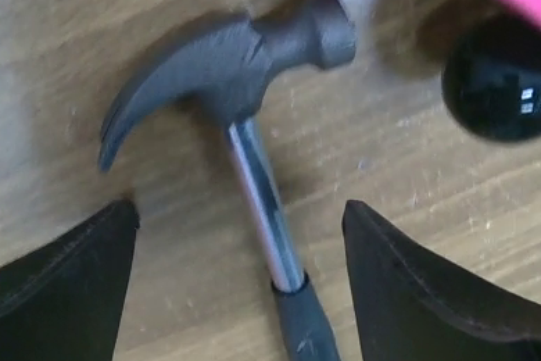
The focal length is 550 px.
Prompt: To centre the black knob, which direction would be productive to pan, right or left?
A) left
B) right
Response: B

Prompt: In a per-half count of items, which half's total, left or right, does the black knob add to?
A) right
B) left
Response: A

